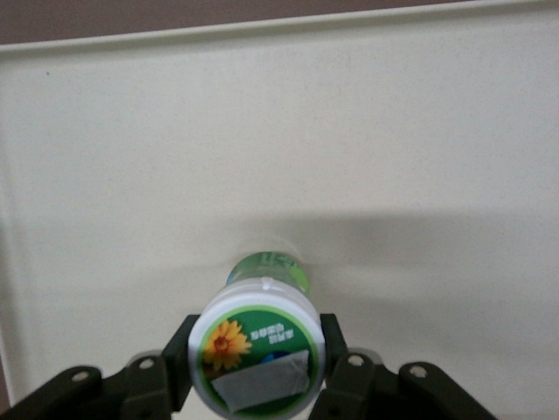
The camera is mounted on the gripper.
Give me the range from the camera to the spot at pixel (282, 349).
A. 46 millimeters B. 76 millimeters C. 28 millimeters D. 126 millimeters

D. 126 millimeters

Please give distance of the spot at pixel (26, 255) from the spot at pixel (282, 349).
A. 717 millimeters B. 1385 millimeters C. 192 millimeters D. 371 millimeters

C. 192 millimeters

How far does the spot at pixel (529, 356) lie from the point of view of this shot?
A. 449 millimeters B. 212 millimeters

B. 212 millimeters

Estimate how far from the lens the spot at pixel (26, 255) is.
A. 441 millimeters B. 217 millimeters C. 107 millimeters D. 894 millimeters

B. 217 millimeters

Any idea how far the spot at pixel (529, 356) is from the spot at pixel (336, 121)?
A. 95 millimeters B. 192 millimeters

B. 192 millimeters

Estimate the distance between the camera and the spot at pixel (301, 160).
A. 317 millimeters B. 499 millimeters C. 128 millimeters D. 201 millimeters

D. 201 millimeters

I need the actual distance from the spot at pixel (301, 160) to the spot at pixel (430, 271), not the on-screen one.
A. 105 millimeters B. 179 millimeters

A. 105 millimeters

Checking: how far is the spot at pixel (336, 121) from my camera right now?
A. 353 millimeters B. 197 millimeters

B. 197 millimeters

